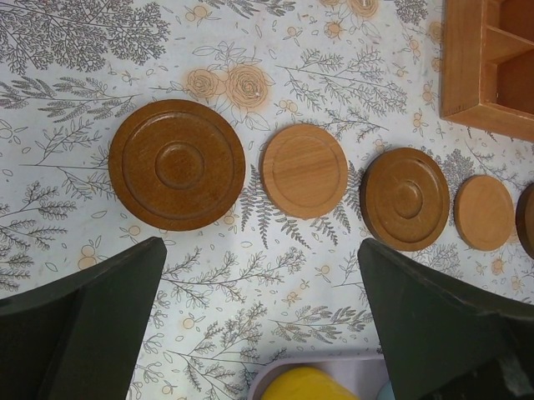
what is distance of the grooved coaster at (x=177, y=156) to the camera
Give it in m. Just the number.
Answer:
0.268
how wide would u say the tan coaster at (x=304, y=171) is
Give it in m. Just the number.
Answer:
0.087
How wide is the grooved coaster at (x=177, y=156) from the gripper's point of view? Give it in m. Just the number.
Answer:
0.107
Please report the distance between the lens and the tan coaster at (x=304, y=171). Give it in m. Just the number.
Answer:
0.306
